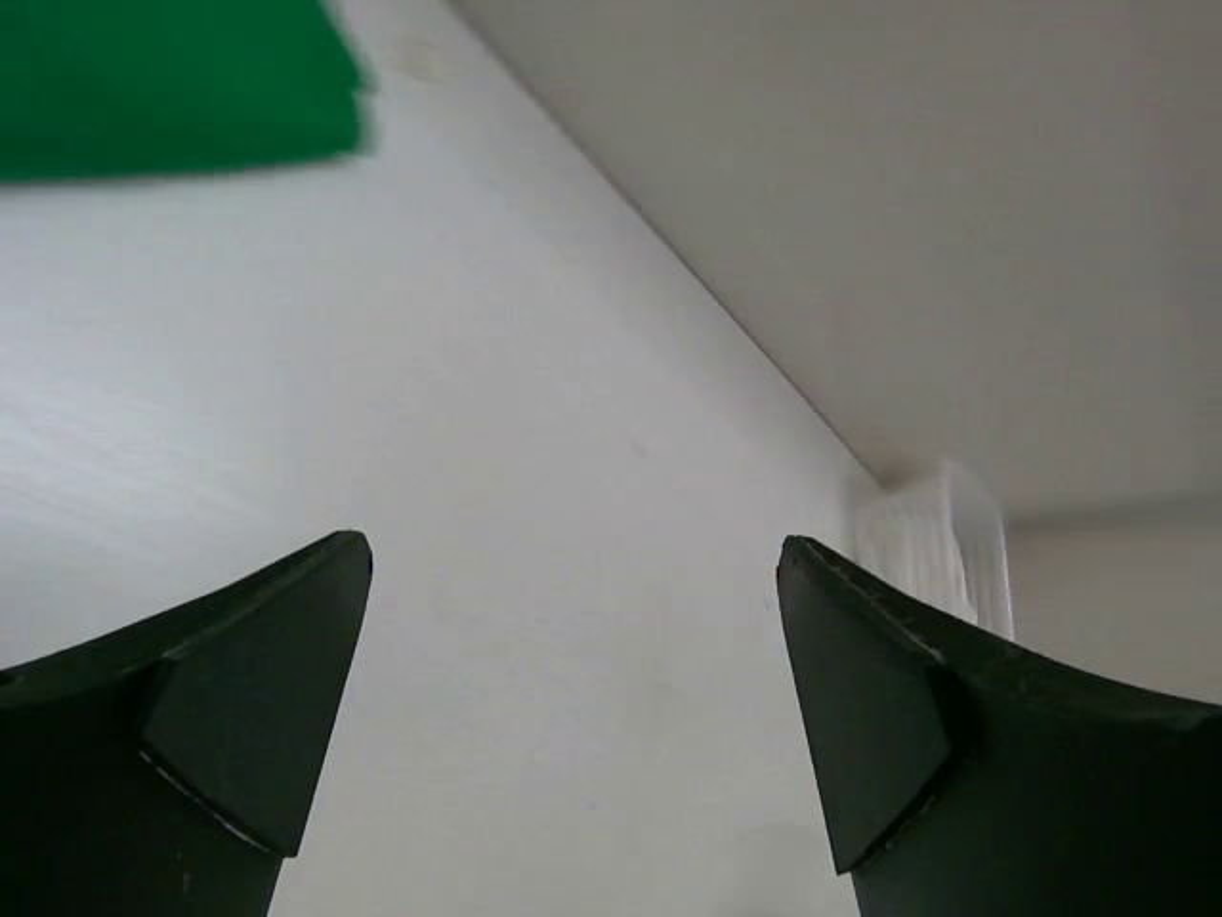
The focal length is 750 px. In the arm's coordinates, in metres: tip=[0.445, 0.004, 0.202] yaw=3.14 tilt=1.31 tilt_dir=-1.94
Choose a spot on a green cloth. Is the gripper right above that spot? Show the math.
Green cloth: pixel (117, 86)
Going straight down, the gripper lands at: (155, 591)
Gap right in the picture ≈ -0.040 m
Gap up in the picture ≈ 0.178 m
Picture right, in the arm's axes = (cos(yaw), sin(yaw)) = (cos(3.14), sin(3.14)) = (-1.000, 0.002)
Picture up, in the arm's axes = (-sin(yaw), cos(yaw)) = (-0.002, -1.000)
Move = gap right · picture right + gap up · picture up = -0.040 · (-1.000, 0.002) + 0.178 · (-0.002, -1.000) = (0.040, -0.178) m
New position = tip + move = (0.445, 0.004) + (0.040, -0.178) = (0.485, -0.174) m
Distance to move = √(0.040² + (-0.178)²) = 0.182 m
Lined up (within 0.02 m)? 0.182 ≥ 0.02, so no
